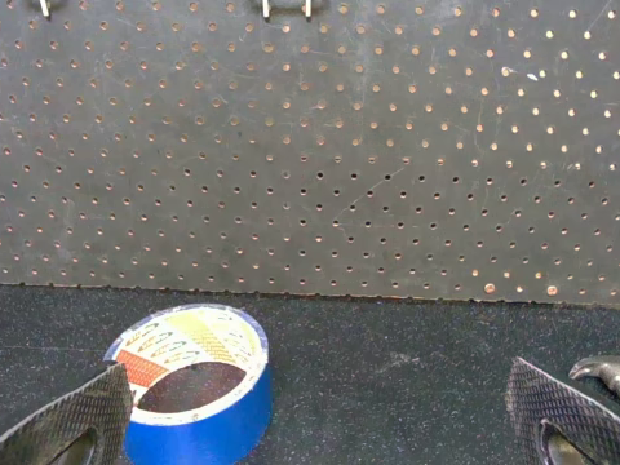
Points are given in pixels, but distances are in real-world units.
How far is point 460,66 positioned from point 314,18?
107 mm

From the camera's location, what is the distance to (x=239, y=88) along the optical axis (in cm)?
30.9

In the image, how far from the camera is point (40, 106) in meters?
0.323

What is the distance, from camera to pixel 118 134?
0.326 m

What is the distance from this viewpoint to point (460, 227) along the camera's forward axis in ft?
1.093

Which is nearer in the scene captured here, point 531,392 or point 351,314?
point 531,392

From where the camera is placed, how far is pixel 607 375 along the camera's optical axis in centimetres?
26.5

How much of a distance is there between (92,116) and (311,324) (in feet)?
0.756

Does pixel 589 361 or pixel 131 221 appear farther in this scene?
pixel 131 221

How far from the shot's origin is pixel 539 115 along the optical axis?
0.301 m

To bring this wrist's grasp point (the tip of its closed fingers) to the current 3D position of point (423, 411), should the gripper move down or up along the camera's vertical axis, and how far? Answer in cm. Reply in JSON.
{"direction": "down", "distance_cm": 8.1}

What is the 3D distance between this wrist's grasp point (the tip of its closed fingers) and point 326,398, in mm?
189

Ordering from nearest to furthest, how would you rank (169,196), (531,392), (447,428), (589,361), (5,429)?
(5,429), (531,392), (447,428), (589,361), (169,196)

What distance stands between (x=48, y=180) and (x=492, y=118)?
0.347 meters

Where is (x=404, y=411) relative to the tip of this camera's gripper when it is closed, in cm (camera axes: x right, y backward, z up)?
(5.7, -16.4, -8.1)

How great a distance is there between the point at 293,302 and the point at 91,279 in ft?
0.585

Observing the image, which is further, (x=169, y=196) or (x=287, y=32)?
(x=169, y=196)

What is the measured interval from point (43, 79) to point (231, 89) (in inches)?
5.55

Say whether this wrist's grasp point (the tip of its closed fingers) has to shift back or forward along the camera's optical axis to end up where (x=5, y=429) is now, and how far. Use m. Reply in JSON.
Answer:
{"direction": "back", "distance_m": 0.033}

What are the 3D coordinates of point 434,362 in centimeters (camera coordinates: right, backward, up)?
(8.9, -29.7, -9.2)

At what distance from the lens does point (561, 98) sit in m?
0.296

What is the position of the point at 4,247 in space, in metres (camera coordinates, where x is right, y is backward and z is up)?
(-0.261, -0.365, -0.013)

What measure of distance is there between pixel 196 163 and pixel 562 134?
27.4 centimetres

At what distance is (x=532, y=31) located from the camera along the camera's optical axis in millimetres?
283

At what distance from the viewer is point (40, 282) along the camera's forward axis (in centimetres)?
37.4

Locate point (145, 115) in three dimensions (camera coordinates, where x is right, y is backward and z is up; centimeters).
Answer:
(-12.3, -32.0, 8.8)

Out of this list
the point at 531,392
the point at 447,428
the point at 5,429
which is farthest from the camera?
the point at 447,428
